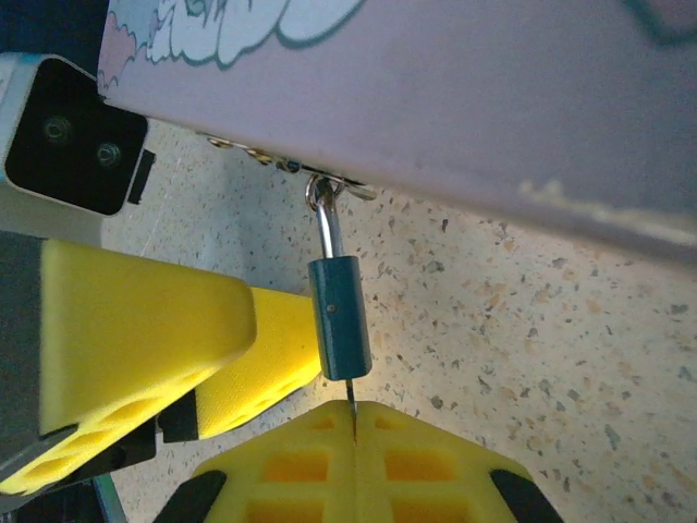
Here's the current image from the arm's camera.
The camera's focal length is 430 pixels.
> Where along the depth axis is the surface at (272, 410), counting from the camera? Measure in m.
0.172 meters
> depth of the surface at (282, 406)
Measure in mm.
167 millimeters
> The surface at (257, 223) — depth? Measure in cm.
19.8 centimeters
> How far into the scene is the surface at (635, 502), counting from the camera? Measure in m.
0.079 meters
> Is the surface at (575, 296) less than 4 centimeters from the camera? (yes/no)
no
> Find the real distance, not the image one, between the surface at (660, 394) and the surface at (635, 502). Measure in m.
0.021 meters
